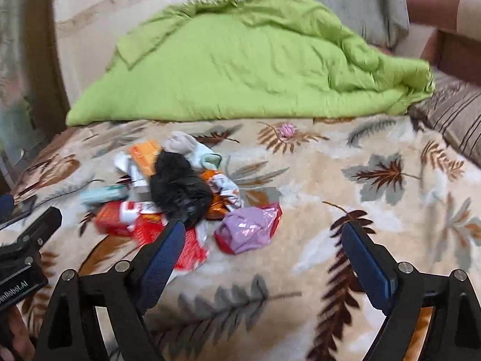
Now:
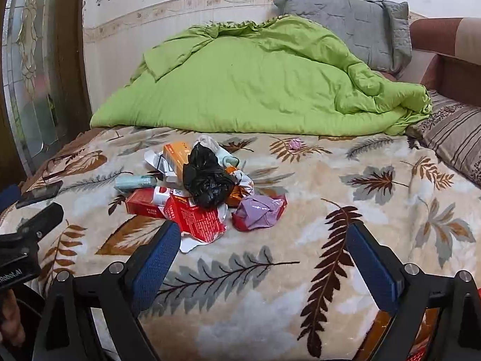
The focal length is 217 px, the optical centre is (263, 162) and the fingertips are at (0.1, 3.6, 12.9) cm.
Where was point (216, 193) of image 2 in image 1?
[191, 211]
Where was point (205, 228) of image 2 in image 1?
[183, 252]
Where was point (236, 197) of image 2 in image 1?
[218, 210]
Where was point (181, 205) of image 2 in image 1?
[151, 226]
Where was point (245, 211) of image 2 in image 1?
[230, 231]
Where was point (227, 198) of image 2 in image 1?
[207, 212]
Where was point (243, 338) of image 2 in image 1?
out of view
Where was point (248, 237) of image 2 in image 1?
[237, 263]
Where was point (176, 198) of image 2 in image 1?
[146, 217]
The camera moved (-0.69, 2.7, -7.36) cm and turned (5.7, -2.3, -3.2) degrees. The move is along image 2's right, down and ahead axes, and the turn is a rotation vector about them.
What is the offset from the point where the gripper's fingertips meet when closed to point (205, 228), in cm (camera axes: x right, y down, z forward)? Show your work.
In image 1: (183, 252)
Lens distortion: too large to triangulate
Depth by eye ≈ 27.7 cm
Right of the camera ≈ -8.0 cm
Down from the camera ≈ 8.9 cm
Offset = (right, down, depth) - fingertips = (-8.0, 8.9, 27.7) - (0.1, 3.6, 12.9) = (-8.1, 5.3, 14.8) cm
Would closing now pinch that exact spot? no
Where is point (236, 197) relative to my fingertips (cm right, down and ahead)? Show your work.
In image 1: (218, 210)
Lens distortion: small
Without the rotation = (218, 210) rotated by (-5.7, 2.3, 3.2) degrees = (223, 230)
Disparity in y = 230 - 197 = 33 px
Pixels from centre = 230 - 162 = 68 px
Depth = (focal length · move down - pixels from centre · move ahead) / disparity = (217 · 2.7 - 68 · (-7.36)) / 33 = (585.9 - (-500.48)) / 33 = 1086.38 / 33 = 32.9 cm
Right of the camera ≈ -4.2 cm
Down from the camera ≈ 5.5 cm
Offset = (right, down, depth) - fingertips = (-4.2, 5.5, 32.9) - (0.1, 3.6, 12.9) = (-4.3, 1.9, 20.0) cm
Would closing now pinch that exact spot? no
